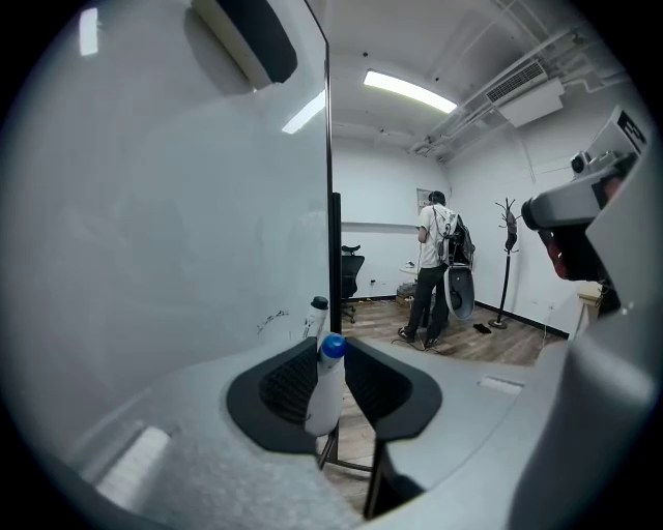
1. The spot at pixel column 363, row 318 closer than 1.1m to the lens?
no
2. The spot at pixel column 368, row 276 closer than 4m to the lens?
yes
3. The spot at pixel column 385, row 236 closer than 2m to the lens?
no
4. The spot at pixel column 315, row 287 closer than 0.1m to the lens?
no
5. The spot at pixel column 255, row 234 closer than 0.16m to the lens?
yes
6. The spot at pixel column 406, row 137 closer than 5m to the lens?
yes
